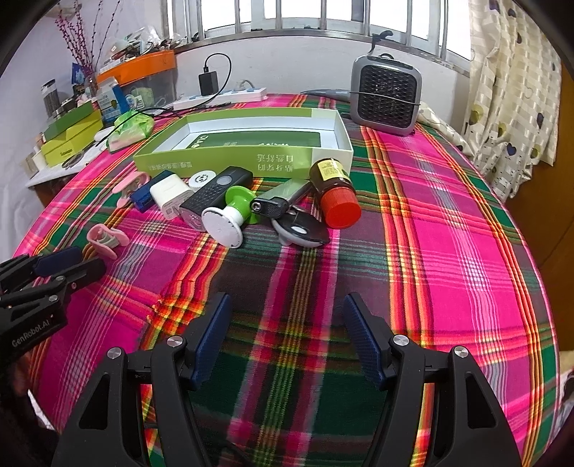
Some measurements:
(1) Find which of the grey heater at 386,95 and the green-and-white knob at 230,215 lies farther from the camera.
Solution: the grey heater
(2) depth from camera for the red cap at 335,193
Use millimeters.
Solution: 149 millimeters
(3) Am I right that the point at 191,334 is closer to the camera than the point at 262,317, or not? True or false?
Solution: true
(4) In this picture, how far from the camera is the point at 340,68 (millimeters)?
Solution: 522 millimeters
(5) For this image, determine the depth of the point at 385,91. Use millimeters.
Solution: 260 millimeters
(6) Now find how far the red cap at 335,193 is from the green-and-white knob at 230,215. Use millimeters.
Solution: 74 millimeters
